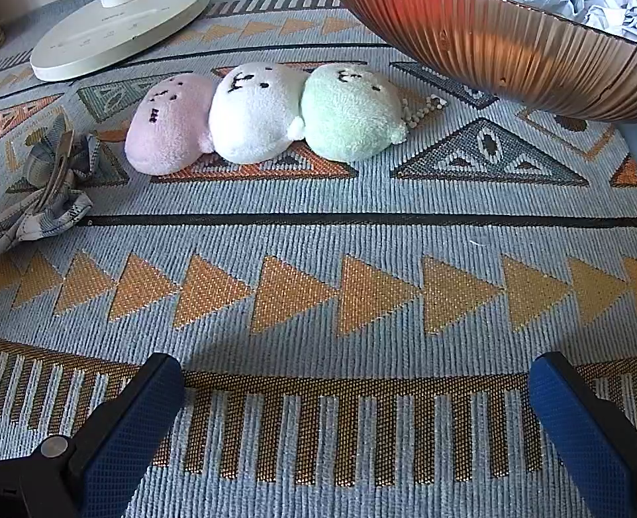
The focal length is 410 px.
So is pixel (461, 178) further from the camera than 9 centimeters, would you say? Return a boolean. true
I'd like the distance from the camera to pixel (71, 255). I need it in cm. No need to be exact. 15 centimeters
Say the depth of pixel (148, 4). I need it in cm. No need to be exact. 25 centimeters
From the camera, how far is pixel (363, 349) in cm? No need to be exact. 12 centimeters
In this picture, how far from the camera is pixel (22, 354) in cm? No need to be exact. 12 centimeters
